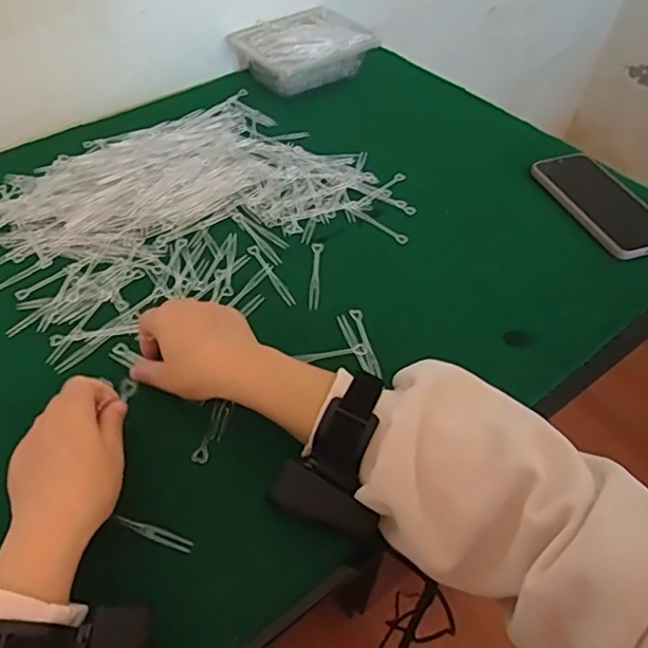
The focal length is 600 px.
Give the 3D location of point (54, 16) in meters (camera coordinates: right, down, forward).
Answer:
(-0.299, -0.341, 0.616)

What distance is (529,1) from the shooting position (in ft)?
3.912

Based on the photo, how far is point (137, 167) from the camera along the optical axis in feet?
2.068

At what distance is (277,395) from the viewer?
417 mm

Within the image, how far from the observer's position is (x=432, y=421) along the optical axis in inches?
15.77

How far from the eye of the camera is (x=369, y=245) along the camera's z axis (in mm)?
611

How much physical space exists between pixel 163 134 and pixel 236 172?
11.6cm

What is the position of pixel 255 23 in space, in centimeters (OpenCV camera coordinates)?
(-9.5, -41.7, 79.4)

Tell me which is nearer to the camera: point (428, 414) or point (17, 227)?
point (428, 414)

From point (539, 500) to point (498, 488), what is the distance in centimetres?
2.3

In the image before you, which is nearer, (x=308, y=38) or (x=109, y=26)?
(x=109, y=26)

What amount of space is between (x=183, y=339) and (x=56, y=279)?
194 millimetres

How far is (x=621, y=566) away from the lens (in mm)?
319

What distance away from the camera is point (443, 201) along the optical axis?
650 millimetres

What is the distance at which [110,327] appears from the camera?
0.519 meters

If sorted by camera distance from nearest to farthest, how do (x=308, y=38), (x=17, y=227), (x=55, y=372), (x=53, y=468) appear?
(x=53, y=468) → (x=55, y=372) → (x=17, y=227) → (x=308, y=38)

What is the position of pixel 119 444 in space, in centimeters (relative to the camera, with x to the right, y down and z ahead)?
(-14.1, 8.3, 40.9)

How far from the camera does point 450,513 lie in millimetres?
388

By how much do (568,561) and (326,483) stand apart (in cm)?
14.8

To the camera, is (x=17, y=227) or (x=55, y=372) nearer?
(x=55, y=372)

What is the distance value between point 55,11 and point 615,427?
4.405 ft

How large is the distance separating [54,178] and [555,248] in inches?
21.07

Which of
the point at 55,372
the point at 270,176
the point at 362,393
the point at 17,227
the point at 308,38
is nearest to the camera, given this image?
the point at 362,393
